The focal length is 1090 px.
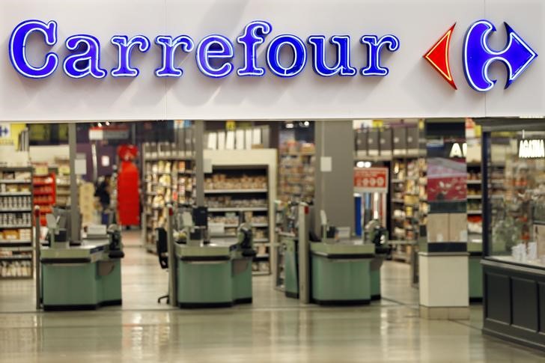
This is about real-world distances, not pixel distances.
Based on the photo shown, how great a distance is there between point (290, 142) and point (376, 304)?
5.87 m

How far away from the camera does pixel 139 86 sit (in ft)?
27.1

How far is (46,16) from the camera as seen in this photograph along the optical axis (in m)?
8.22

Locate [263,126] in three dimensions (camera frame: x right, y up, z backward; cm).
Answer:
(-17, 102, -2022)

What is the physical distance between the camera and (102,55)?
824cm

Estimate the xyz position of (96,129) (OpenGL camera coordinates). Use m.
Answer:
(-5.63, 1.68, -34.81)

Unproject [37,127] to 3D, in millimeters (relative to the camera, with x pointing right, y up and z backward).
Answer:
(-6591, 1509, -30391)

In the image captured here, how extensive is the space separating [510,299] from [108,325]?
4738mm

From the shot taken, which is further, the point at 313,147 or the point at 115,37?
the point at 313,147

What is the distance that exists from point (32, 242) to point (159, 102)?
37.1ft

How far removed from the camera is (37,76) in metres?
8.16

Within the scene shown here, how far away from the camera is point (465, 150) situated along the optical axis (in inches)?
523

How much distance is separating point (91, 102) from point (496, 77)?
3.17 metres

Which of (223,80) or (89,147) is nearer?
(223,80)

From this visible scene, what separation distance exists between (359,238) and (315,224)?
725mm

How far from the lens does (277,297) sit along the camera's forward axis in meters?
15.7

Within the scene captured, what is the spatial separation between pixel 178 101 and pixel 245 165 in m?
10.8

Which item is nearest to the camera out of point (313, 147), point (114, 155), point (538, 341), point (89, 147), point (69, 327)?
point (538, 341)

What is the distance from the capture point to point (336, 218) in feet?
56.9

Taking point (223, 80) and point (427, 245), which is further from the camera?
point (427, 245)

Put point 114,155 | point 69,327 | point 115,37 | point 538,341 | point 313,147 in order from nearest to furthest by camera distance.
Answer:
point 115,37, point 538,341, point 69,327, point 313,147, point 114,155

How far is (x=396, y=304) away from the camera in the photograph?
48.4ft

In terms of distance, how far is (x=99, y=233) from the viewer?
1538cm
